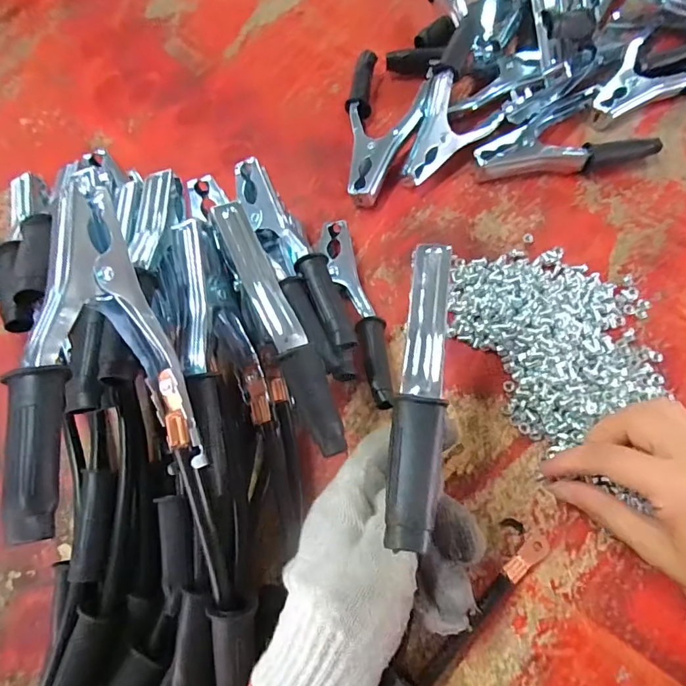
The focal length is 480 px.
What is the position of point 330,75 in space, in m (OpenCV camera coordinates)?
(-0.012, -0.254, 0.454)

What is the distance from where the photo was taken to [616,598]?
288 mm

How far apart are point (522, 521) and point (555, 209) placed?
24.1 centimetres

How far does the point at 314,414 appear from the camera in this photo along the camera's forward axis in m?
0.255

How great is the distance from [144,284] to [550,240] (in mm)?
298

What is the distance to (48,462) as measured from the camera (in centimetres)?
17.0

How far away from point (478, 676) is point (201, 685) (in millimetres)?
155

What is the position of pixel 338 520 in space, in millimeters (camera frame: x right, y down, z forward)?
(-2, 83, 226)

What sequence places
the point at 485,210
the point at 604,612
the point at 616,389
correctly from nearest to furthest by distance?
the point at 604,612
the point at 616,389
the point at 485,210

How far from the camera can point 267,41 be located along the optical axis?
18.56 inches

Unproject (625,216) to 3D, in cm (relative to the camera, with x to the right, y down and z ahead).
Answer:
(22.5, -10.1, 38.2)

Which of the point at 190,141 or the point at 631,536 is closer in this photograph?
the point at 631,536

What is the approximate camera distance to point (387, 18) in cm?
46.8

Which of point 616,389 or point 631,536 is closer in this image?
point 631,536

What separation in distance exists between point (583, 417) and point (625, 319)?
9.0 cm

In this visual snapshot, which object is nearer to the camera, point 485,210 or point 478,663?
point 478,663

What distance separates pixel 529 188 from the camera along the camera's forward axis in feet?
1.294

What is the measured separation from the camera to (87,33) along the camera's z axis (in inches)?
19.19

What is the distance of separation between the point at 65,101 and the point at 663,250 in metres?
0.538

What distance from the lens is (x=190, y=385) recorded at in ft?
0.755

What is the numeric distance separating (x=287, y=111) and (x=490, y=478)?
0.359 metres

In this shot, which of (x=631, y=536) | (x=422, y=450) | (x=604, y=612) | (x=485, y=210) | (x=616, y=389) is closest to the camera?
(x=422, y=450)

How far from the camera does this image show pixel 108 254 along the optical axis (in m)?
0.210
